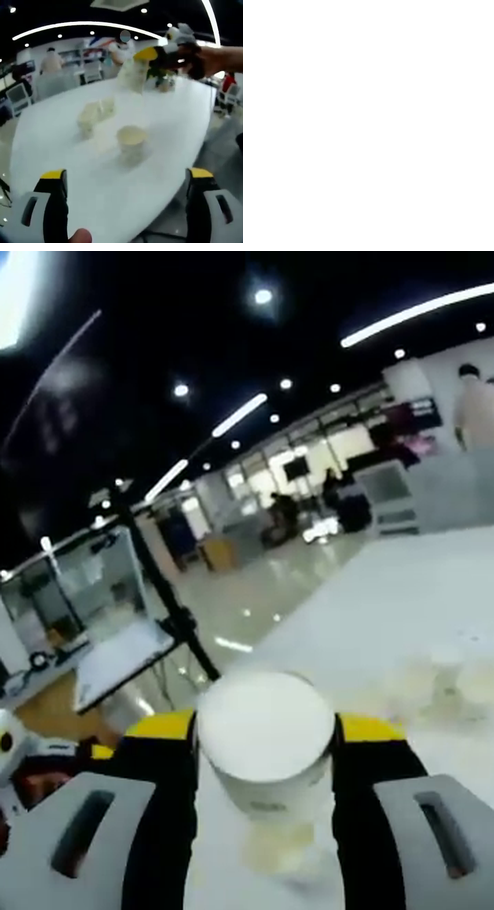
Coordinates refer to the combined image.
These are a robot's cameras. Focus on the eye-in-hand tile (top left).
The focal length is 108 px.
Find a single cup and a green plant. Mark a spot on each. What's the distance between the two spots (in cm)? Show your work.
Single cup: at (131, 141), depth ≈ 24.4 cm
Green plant: at (160, 78), depth ≈ 81.3 cm
Offset across the image ≈ 51.1 cm
Depth offset = 81.3 - 24.4 = 56.9 cm
Straight-line distance = √(offset across the image² + depth offset²) = √(51.1² + 56.9²) = 76.5 cm
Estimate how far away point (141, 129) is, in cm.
27.2
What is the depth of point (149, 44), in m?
4.672
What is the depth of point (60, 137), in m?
0.391
